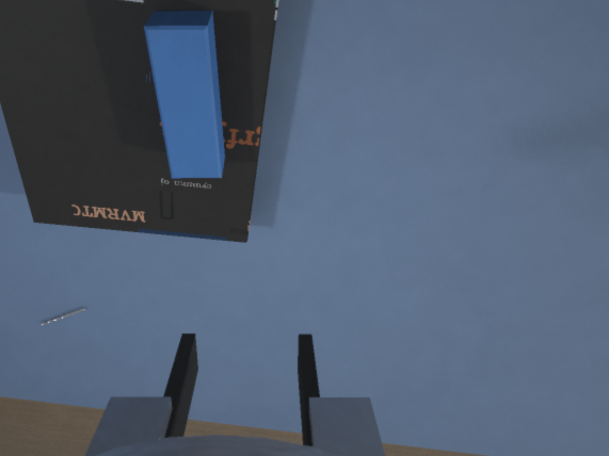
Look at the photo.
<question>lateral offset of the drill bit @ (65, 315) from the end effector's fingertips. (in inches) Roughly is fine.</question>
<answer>7 in to the left.</answer>
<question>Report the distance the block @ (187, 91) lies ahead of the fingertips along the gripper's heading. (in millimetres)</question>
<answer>About 110 mm.</answer>
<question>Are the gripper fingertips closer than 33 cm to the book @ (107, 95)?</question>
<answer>Yes.</answer>
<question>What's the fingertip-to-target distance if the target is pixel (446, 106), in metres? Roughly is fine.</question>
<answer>About 0.21 m.</answer>
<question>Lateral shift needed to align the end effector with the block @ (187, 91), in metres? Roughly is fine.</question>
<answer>0.03 m to the left.</answer>
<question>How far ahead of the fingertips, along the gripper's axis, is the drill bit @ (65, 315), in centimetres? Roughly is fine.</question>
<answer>About 22 cm.</answer>
